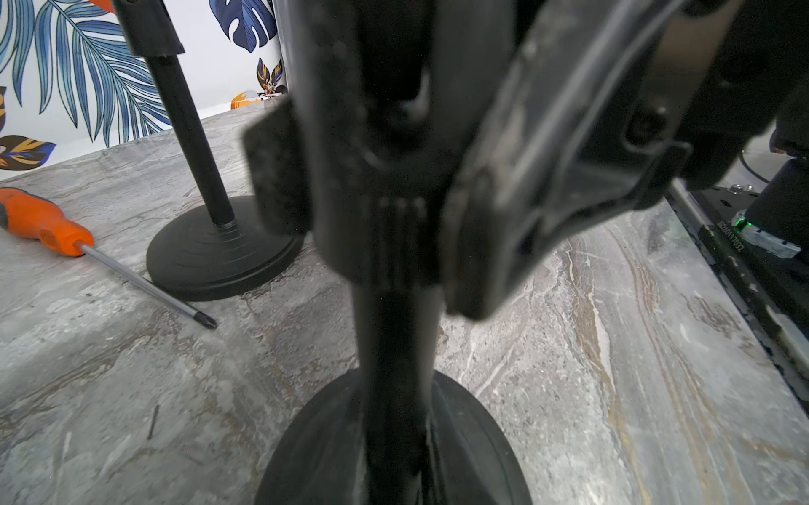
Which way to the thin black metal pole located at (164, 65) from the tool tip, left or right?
left
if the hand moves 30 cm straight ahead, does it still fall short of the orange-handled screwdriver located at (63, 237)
No
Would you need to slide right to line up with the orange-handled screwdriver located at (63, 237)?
No
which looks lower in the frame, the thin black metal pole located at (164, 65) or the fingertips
The fingertips
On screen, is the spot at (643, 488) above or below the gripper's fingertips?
Below
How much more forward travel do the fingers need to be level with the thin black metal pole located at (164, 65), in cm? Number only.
11.9
